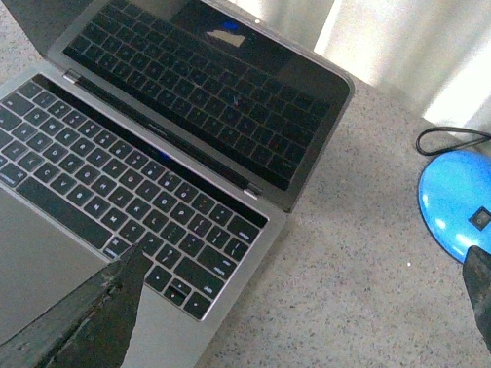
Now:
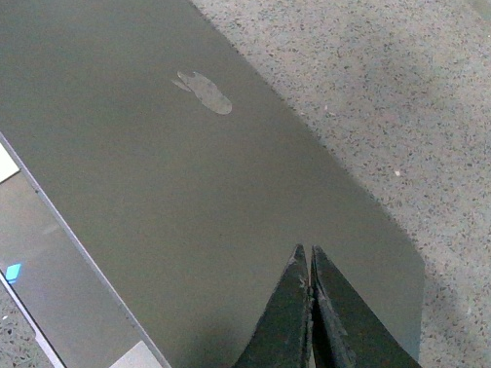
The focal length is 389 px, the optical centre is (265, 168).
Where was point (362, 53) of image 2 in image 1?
hidden
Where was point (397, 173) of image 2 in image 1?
hidden
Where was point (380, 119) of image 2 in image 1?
hidden
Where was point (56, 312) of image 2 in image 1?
[8, 325]
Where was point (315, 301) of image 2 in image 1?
on the gripper
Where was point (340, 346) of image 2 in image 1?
on the gripper
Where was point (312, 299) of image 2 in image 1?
on the gripper
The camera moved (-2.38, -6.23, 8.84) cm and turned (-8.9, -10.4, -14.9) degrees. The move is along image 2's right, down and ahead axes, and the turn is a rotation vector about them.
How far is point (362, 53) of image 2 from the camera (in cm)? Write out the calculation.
Match in image 1: hidden, so can't triangulate
Depth by eye: about 32.1 cm
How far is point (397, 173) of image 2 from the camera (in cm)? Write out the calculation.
Match in image 1: hidden, so can't triangulate
Depth by eye: about 29.1 cm
